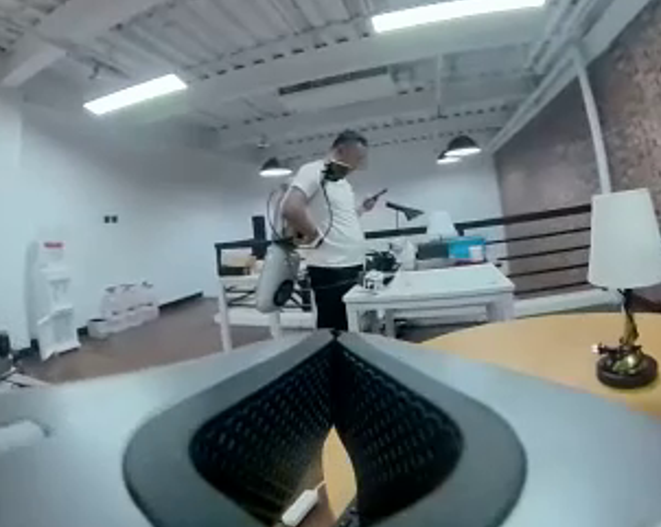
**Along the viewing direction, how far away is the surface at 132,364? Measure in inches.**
110 inches

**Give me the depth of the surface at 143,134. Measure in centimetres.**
408 centimetres

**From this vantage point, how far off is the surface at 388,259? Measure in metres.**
1.86 metres

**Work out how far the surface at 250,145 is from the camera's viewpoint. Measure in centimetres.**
607 centimetres

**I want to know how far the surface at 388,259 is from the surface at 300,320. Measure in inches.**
83 inches

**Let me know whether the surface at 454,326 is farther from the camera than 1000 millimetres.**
Yes

